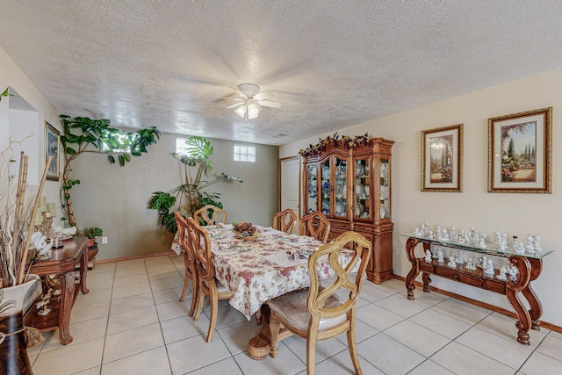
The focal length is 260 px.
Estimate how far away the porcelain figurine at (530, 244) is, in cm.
225.8
